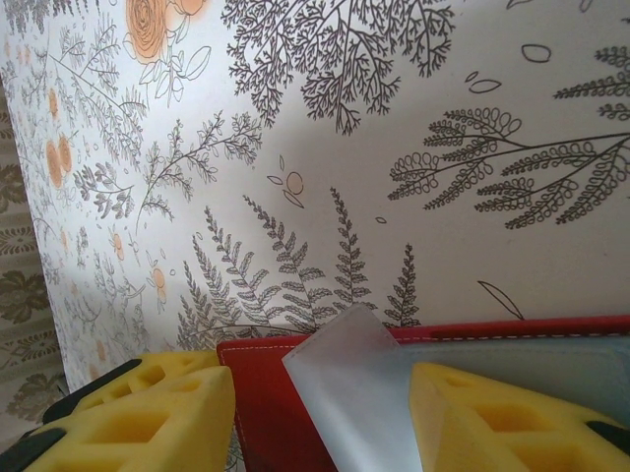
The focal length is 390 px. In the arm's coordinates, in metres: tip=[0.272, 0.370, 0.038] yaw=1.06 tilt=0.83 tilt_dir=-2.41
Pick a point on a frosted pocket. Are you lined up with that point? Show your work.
Frosted pocket: at (345, 364)
Going straight down, the gripper lands at: (376, 351)
Offset right in the picture ≈ -0.009 m
Offset up in the picture ≈ -0.008 m
Picture right, in the arm's axes = (cos(yaw), sin(yaw)) = (cos(1.06), sin(1.06)) = (0.489, 0.872)
Picture up, in the arm's axes = (-sin(yaw), cos(yaw)) = (-0.872, 0.489)
Move = offset right · picture right + offset up · picture up = -0.009 · (0.489, 0.872) + (-0.008) · (-0.872, 0.489) = (0.003, -0.012) m
Goal = tip + move = (0.272, 0.370) + (0.003, -0.012) = (0.275, 0.358) m
Length of the move = √(0.003² + (-0.012)²) = 0.012 m
Lined up (within 0.02 m)? 0.012 < 0.02, so yes
